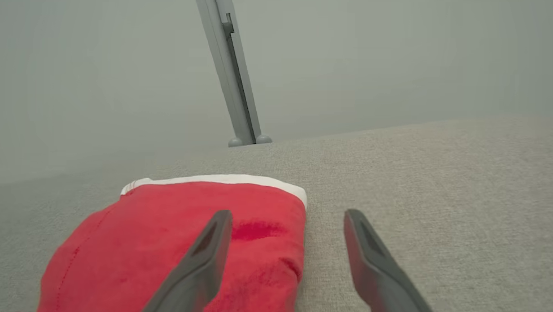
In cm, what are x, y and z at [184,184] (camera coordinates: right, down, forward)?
(-6.6, 2.1, 20.1)

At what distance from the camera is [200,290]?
0.237 feet

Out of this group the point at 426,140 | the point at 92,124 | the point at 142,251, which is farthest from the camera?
the point at 92,124

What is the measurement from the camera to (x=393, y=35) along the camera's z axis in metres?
0.573

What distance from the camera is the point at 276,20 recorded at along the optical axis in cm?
58.3

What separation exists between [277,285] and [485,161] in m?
0.229

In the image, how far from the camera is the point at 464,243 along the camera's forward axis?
6.47 inches

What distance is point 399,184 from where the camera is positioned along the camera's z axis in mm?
231

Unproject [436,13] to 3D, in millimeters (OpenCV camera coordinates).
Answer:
(303, -267, 548)

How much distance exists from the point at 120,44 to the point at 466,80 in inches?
28.92

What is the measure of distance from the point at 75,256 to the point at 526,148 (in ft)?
1.230

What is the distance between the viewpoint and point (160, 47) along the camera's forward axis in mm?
619

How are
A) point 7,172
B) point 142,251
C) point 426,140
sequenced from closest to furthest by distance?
1. point 142,251
2. point 426,140
3. point 7,172

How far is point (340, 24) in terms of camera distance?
0.575 m

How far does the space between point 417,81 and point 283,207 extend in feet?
1.831

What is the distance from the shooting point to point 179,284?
7.0cm

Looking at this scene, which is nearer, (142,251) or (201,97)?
(142,251)

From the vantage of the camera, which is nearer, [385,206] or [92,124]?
[385,206]

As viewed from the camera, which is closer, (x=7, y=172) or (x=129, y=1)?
(x=129, y=1)

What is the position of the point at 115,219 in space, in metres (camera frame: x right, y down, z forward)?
(-0.105, 0.041, 0.179)

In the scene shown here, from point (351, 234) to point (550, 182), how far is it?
0.216m

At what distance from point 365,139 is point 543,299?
9.16 inches

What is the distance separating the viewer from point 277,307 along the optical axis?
0.380 ft
